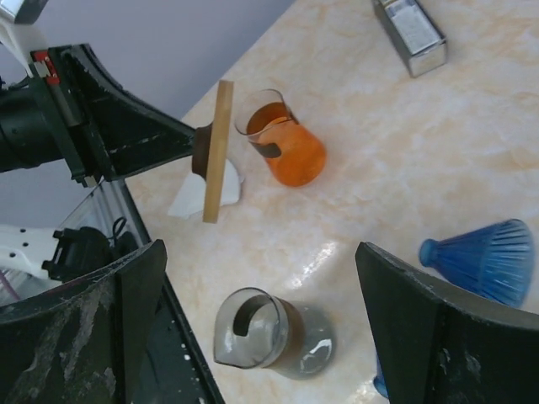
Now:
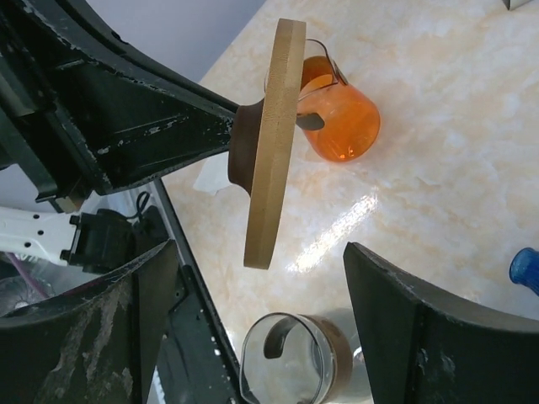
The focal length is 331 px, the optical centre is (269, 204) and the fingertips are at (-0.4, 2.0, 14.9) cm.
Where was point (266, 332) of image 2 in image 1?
[237, 307]
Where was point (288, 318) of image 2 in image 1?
[259, 296]
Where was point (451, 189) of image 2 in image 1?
[379, 203]
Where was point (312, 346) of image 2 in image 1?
[274, 325]
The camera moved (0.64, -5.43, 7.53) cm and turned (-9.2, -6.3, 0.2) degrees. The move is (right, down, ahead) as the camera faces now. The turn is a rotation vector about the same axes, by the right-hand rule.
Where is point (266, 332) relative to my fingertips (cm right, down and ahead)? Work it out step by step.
Match in image 1: (237, 307)
Lens distortion: small
With the camera's turn undone = (237, 307) rotated by (9.2, 6.3, -0.2) degrees = (274, 251)
Parallax in y = 251 - 332 = -81 px
Pixels from centre = 251 - 204 = 47 px
Depth = (focal length · move down - pixels from centre · move ahead) / parallax = (331 · (-5.43) - 47 · 7.53) / (-81) = (-1797.33 - 353.91) / (-81) = -2151.24 / (-81) = 26.6 cm
Right of the camera = (x - centre x) · depth / focal length = (266 - 269) · 26.6 / 331 = -0.2 cm
Down from the camera = (y - centre y) · depth / focal length = (332 - 204) · 26.6 / 331 = 10.3 cm
From the fingertips = (right, down, depth) - fingertips = (-0.2, 10.3, 26.6) - (-0.4, 2.0, 14.9) = (0.2, 8.3, 11.7) cm
If I closed now, would that point be between the fingertips? no
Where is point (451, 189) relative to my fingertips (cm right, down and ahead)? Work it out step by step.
Match in image 1: (379, 203)
Lens distortion: small
With the camera's turn undone = (379, 203) rotated by (9.2, 6.3, -0.2) degrees = (423, 148)
Parallax in y = 148 - 189 = -41 px
Pixels from centre = 148 - 204 = -56 px
Depth = (focal length · move down - pixels from centre · move ahead) / parallax = (331 · (-5.43) - (-56) · 7.53) / (-41) = (-1797.33 - (-421.68)) / (-41) = -1375.65 / (-41) = 33.6 cm
Right of the camera ≈ 18.7 cm
Down from the camera ≈ -1.5 cm
From the fingertips = (right, down, depth) - fingertips = (18.7, -1.5, 33.6) - (-0.4, 2.0, 14.9) = (19.1, -3.5, 18.7) cm
If I closed now, would that point be between the fingertips? no
